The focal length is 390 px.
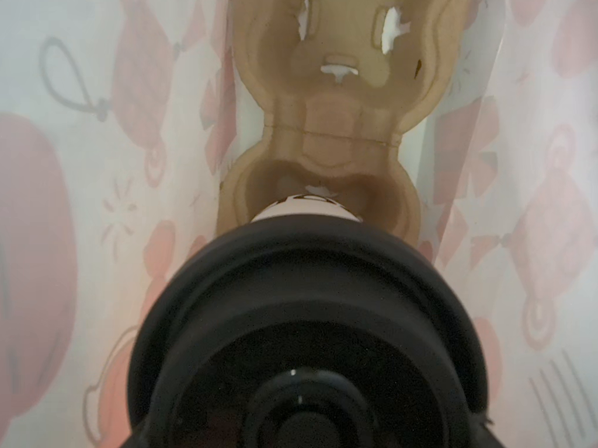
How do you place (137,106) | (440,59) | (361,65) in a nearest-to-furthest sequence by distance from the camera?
1. (137,106)
2. (440,59)
3. (361,65)

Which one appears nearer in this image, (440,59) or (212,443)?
(212,443)

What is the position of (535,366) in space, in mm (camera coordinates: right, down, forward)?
(82, 46, 136)

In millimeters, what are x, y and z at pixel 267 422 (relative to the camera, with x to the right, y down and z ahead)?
(-6, 38, 83)

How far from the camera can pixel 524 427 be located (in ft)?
0.456

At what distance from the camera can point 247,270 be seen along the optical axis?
88mm

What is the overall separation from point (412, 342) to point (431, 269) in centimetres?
1.8

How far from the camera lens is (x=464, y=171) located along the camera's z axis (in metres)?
0.197

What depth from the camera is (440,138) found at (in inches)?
8.35

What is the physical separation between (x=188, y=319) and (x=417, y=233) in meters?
0.166

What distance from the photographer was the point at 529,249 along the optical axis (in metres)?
0.141

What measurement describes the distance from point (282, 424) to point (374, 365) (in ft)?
0.072

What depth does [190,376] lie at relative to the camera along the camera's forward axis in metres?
0.082

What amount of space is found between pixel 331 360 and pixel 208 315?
27 mm

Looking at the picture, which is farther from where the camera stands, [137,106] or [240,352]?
[137,106]

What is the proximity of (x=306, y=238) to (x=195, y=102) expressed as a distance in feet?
0.321

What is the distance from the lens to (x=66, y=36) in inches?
2.96

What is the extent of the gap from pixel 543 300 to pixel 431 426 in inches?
2.95

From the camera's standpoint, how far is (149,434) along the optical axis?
83 mm

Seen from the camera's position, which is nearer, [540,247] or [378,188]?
[540,247]

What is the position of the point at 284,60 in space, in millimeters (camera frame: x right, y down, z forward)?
(-7, -81, 202)

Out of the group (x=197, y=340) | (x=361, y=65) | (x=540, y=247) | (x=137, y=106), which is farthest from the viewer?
(x=361, y=65)

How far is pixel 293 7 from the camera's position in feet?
0.647
